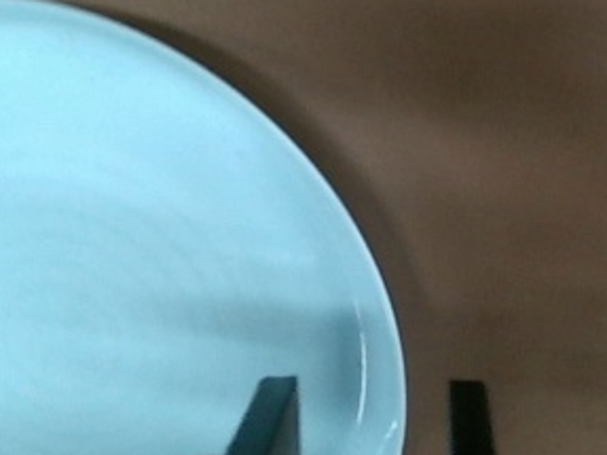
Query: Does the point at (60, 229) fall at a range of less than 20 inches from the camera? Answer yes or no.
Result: Yes
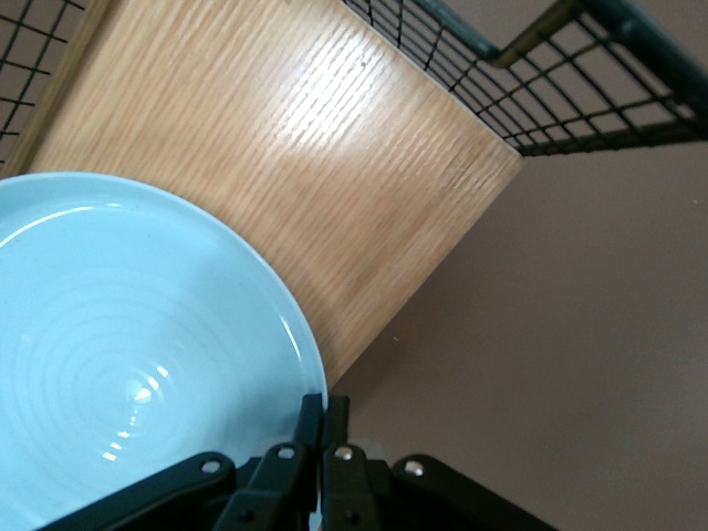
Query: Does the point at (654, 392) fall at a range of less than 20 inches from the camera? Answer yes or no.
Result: Yes
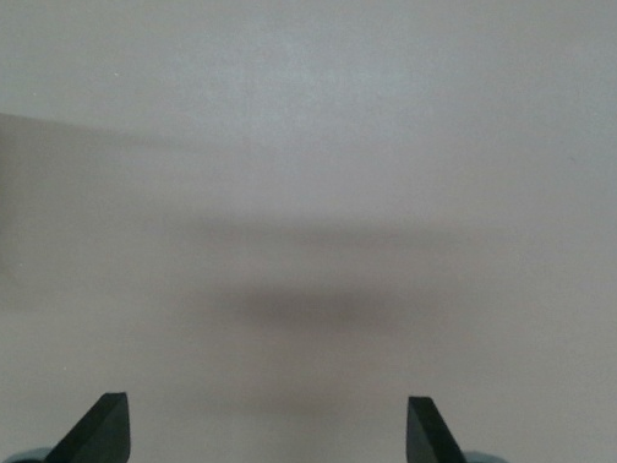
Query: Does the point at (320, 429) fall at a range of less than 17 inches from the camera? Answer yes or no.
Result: No
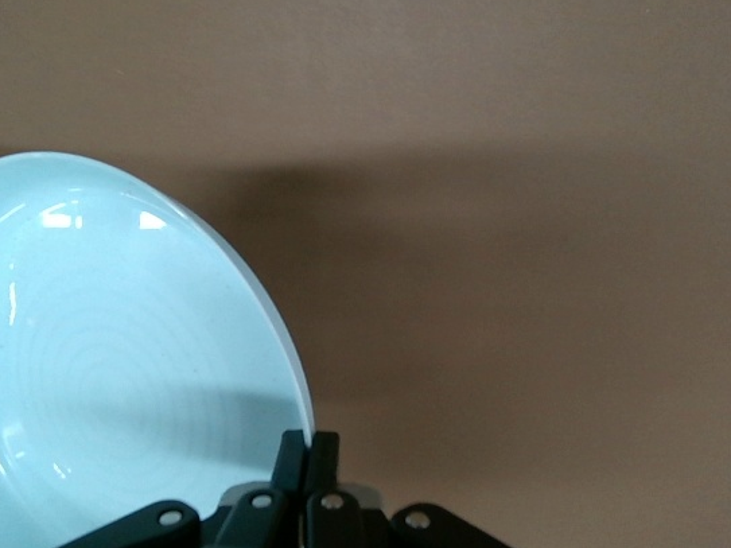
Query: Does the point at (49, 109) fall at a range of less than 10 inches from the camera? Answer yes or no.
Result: No
